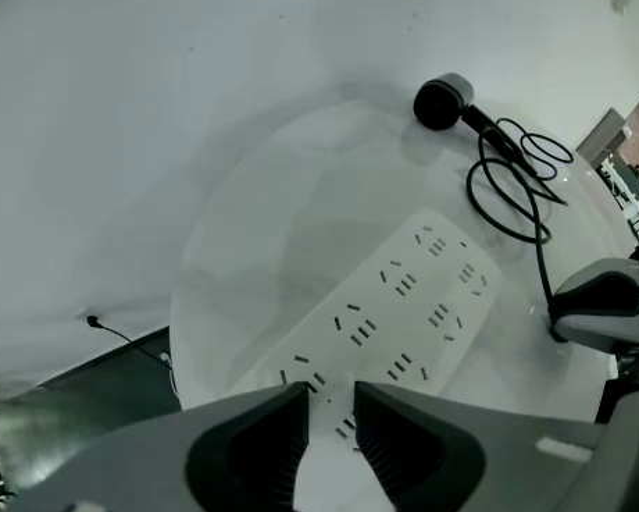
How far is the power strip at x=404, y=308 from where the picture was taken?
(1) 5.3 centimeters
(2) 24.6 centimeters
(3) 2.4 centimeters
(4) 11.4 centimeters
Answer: 4
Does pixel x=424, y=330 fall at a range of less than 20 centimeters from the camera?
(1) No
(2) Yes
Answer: 2
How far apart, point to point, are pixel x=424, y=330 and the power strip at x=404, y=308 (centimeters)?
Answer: 1.8 centimeters
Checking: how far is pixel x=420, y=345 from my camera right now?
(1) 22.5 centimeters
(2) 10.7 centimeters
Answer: 2
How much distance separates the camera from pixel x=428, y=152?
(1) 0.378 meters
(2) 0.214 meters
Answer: 2
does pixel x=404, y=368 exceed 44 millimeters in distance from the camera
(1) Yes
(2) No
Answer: 1
